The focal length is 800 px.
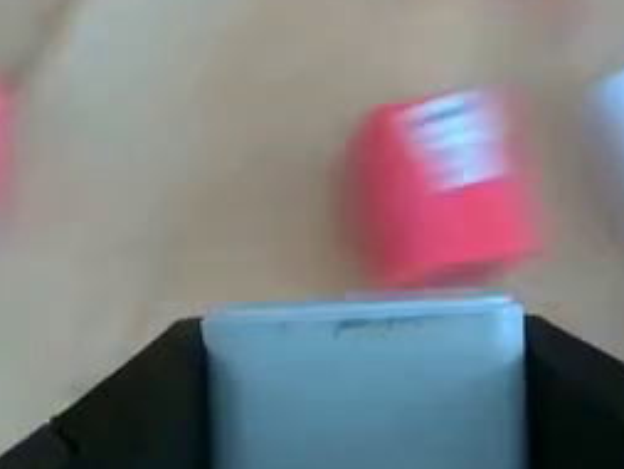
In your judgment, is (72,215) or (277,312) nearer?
(277,312)

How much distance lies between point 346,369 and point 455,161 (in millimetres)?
94

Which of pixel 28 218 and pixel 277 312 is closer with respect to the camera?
pixel 277 312

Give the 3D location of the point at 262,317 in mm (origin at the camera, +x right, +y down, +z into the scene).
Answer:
(-6, 9, 92)

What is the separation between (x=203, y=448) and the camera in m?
0.093

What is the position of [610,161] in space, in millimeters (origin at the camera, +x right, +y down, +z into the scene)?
(80, -19, 215)

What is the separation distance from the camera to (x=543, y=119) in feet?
0.721

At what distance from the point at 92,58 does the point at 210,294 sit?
68 mm

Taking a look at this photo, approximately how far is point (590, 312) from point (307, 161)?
0.271 feet

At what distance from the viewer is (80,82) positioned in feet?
0.661

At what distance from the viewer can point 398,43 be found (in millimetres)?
219

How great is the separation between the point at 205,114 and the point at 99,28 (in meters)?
0.036

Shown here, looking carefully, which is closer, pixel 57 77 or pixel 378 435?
pixel 378 435

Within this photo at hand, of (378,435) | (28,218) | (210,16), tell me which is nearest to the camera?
(378,435)

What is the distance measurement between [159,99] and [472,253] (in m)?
0.089

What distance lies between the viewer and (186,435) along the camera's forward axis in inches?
3.38

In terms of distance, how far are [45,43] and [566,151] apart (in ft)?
0.459

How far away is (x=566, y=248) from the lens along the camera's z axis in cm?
21.1

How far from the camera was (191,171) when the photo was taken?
0.200 meters

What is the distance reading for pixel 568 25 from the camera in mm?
229

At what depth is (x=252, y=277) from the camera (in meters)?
0.195

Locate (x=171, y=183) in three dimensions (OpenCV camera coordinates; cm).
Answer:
(-3.5, -1.3, 19.8)

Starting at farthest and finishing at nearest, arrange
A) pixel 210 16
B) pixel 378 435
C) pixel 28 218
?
pixel 210 16, pixel 28 218, pixel 378 435
